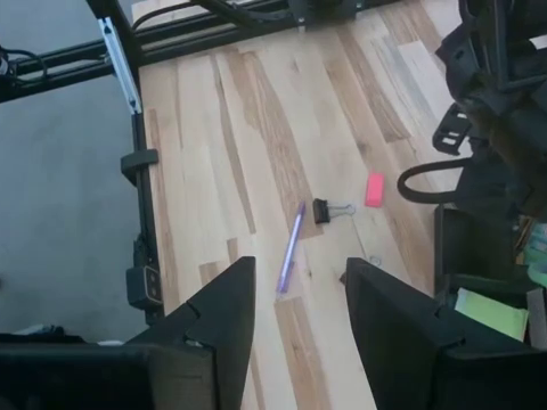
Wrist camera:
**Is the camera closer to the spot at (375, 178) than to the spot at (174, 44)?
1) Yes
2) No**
1)

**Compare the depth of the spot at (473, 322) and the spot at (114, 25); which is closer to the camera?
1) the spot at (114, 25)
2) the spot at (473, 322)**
2)

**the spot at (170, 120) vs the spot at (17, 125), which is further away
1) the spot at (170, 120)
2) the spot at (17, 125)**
2)

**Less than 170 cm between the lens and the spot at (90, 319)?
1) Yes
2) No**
1)

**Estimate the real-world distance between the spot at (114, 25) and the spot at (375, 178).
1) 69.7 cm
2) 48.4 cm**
2)

